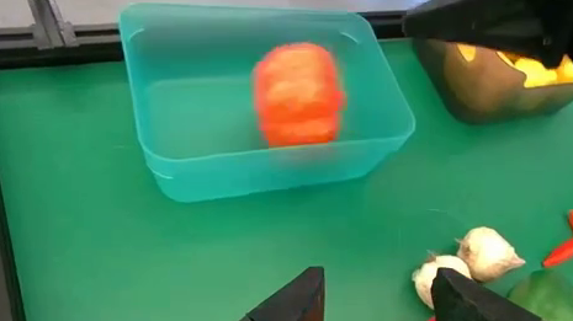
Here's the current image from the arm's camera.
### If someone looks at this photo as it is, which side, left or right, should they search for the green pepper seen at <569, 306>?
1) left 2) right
2

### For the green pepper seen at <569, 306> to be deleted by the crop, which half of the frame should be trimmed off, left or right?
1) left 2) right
2

